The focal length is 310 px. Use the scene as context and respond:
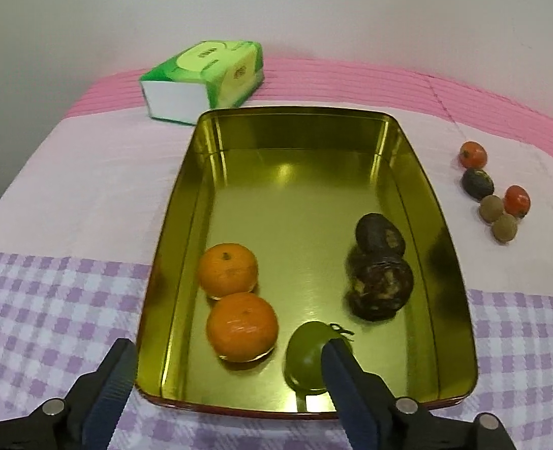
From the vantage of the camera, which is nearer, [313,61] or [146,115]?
[146,115]

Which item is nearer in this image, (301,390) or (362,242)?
(301,390)

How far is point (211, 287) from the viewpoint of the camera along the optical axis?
0.600 ft

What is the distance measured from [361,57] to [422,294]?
1.346 feet

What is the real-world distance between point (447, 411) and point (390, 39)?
498 mm

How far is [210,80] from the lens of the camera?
0.29m

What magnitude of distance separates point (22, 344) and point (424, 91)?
567 mm

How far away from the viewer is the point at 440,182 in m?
0.28

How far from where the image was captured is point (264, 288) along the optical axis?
20.7 centimetres

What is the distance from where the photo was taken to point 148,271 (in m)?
0.21

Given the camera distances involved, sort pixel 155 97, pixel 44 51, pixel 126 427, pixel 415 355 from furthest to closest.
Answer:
pixel 44 51
pixel 155 97
pixel 415 355
pixel 126 427

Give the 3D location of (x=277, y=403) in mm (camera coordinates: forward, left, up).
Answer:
(159, -3, -101)

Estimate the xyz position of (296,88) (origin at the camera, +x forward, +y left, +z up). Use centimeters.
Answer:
(39.7, -3.1, 18.5)

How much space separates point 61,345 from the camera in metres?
0.17

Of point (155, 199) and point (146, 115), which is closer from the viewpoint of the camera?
point (155, 199)

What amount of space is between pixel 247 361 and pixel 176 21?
1.656 feet

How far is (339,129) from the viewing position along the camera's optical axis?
0.913 feet

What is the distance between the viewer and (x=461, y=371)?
136 millimetres

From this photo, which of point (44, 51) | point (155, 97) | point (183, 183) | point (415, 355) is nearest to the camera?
point (415, 355)

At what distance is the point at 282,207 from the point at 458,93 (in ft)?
1.31

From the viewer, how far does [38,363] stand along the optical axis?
0.16 metres

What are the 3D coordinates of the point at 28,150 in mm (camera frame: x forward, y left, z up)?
(616, 633, 219)
